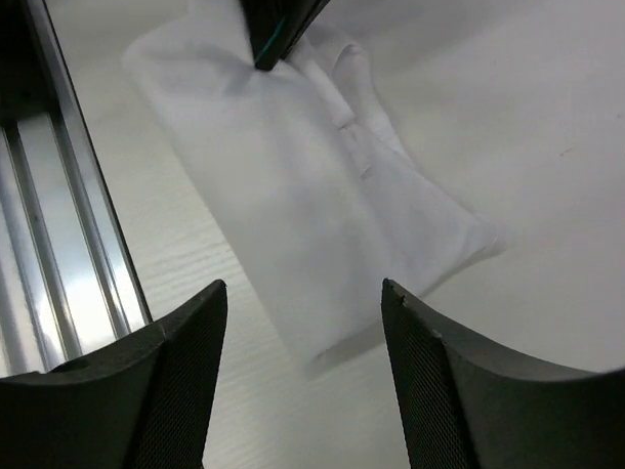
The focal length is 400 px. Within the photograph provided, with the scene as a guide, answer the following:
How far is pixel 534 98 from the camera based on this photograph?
29.5cm

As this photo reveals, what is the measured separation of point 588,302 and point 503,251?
0.062 metres

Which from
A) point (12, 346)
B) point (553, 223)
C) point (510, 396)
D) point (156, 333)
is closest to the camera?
point (510, 396)

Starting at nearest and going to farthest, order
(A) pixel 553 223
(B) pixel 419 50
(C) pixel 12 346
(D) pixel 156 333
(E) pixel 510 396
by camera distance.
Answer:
(E) pixel 510 396 → (D) pixel 156 333 → (C) pixel 12 346 → (A) pixel 553 223 → (B) pixel 419 50

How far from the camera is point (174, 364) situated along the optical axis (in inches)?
3.57

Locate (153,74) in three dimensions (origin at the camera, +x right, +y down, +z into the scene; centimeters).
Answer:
(-11.2, -11.3, 27.8)

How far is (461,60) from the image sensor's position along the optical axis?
0.299 m

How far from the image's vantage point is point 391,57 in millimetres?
296

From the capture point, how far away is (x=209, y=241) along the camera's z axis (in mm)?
250

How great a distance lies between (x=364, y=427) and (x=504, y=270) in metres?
0.131

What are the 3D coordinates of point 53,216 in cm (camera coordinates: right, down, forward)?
(-16.1, -1.1, 24.6)

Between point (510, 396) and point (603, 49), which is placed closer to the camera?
point (510, 396)

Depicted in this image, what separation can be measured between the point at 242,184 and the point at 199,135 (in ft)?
0.161

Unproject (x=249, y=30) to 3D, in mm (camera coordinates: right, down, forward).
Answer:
(-40, -130, 252)

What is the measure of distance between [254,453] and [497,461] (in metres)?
0.188

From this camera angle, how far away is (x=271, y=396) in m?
0.229

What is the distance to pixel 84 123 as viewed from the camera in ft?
0.870

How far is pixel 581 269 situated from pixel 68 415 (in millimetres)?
295

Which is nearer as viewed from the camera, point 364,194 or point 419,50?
point 364,194

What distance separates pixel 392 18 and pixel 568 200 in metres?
0.184

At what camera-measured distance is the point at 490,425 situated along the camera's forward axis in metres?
0.063

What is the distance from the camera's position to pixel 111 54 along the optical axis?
0.280 meters
